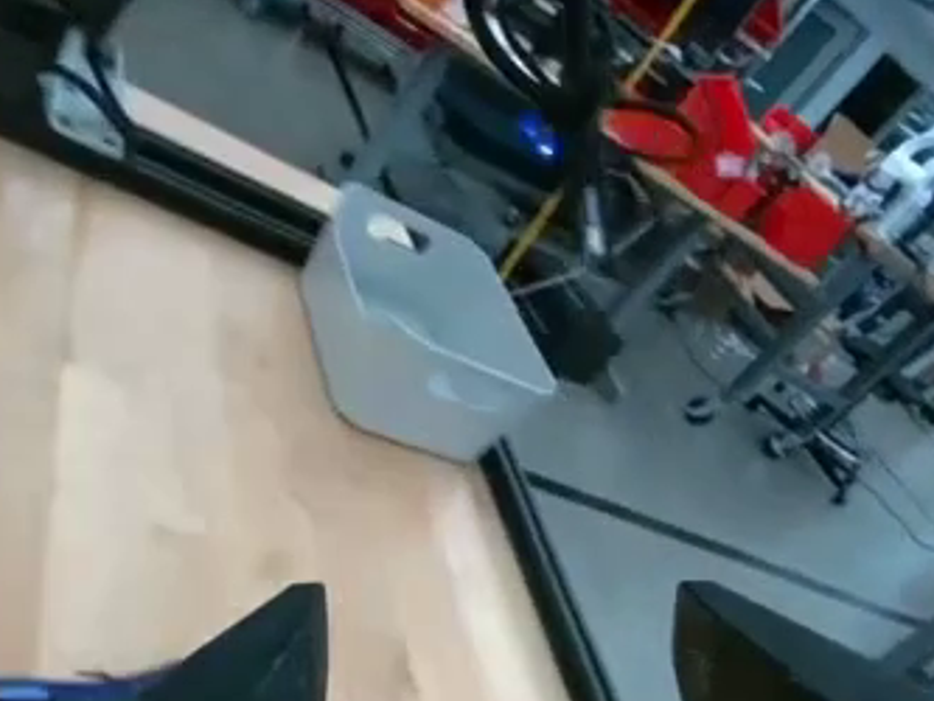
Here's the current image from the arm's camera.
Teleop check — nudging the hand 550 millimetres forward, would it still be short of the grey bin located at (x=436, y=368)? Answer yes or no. no
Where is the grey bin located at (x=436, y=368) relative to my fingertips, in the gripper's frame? right: 4 millimetres / down: 85 millimetres / forward: 439 millimetres
